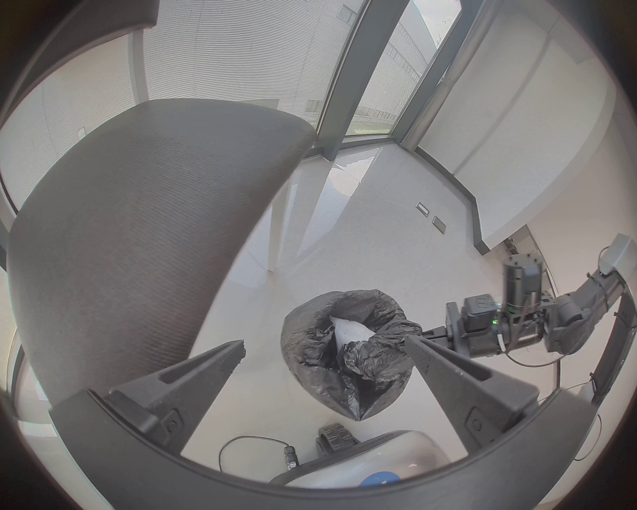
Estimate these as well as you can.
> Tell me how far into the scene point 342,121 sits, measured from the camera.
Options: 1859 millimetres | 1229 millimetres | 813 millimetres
813 millimetres
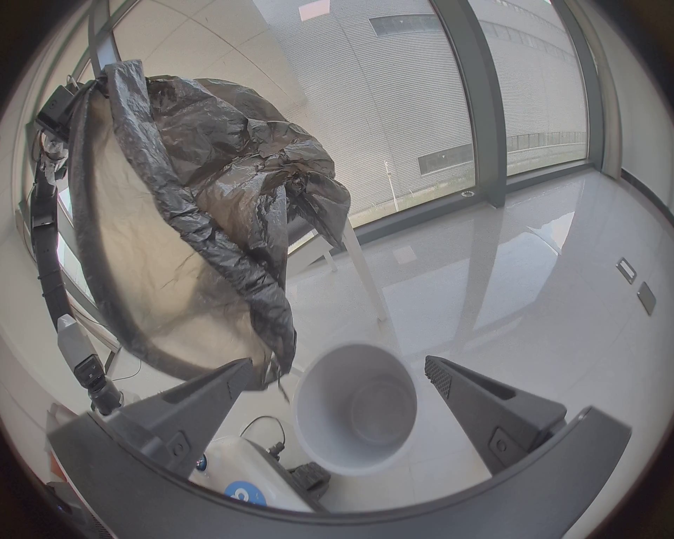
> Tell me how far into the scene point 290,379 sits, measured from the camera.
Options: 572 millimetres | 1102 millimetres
572 millimetres
